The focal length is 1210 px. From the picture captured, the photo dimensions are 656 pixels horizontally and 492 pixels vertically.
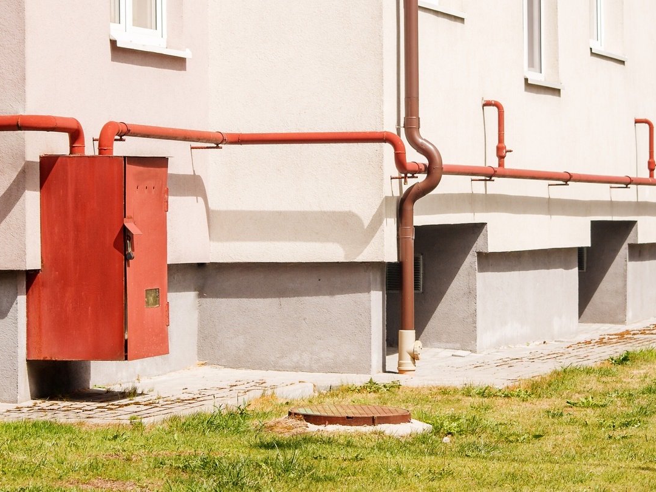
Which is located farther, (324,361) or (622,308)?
(622,308)

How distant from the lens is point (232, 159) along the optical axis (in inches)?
481

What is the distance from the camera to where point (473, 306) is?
45.7 ft

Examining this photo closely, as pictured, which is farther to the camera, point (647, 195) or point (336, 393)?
point (647, 195)

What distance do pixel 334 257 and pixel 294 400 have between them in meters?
1.96

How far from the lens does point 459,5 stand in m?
13.7

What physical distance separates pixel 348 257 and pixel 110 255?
2863 mm

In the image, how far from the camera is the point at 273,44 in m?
12.2

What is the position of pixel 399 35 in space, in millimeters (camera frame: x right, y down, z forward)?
(727, -2127, 12264)

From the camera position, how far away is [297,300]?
1216cm

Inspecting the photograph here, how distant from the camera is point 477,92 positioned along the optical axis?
13.9 metres

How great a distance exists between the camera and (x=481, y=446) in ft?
26.9

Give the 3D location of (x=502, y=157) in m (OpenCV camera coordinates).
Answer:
(2.02, -1.02, 14.03)

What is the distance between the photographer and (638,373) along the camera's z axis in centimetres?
1232

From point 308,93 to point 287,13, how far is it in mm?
841

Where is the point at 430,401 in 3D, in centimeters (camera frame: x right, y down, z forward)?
(87, 132, 1030)

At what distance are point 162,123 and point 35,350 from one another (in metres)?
2.65

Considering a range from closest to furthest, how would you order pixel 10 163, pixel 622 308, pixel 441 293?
pixel 10 163 < pixel 441 293 < pixel 622 308

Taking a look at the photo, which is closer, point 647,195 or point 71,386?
point 71,386

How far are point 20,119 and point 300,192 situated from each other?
129 inches

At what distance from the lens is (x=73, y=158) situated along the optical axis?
9.97 meters

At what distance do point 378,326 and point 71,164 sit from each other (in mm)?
3670

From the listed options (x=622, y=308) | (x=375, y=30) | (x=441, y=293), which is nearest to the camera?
(x=375, y=30)
